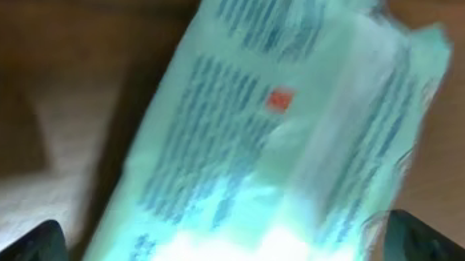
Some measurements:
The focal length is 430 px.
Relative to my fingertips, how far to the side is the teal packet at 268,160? 13 millimetres to the right, approximately.
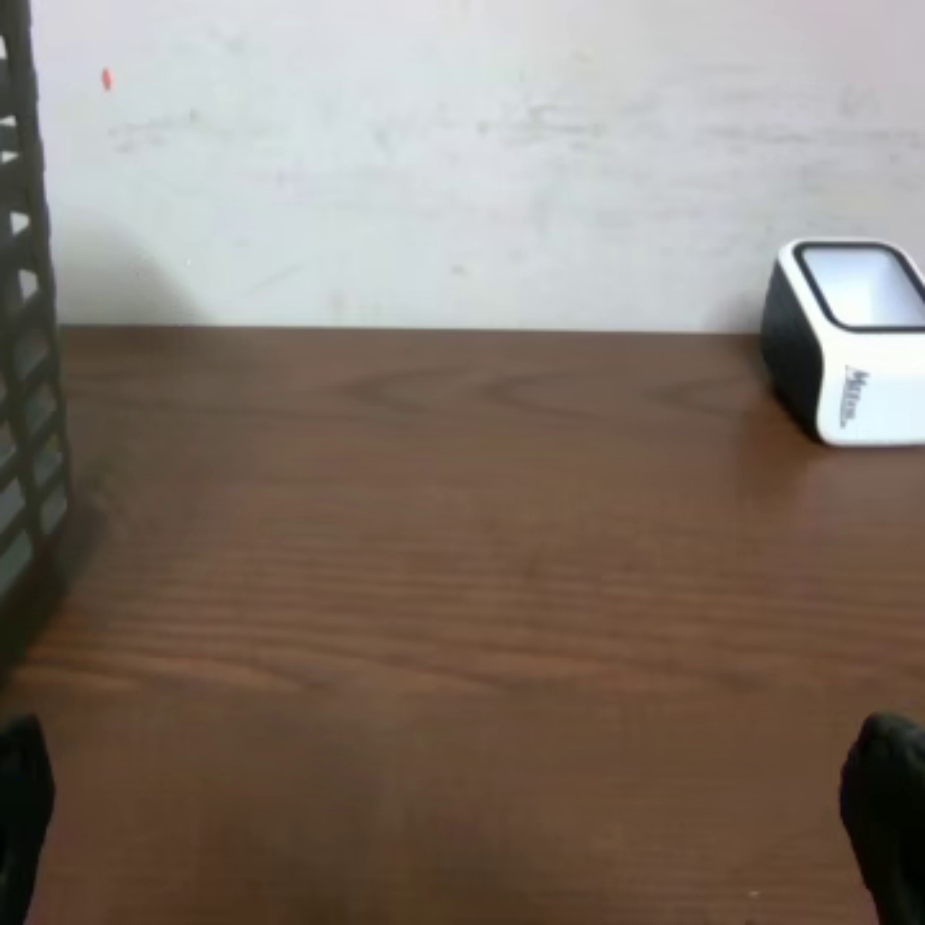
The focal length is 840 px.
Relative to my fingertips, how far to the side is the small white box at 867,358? 234 millimetres to the right, approximately.
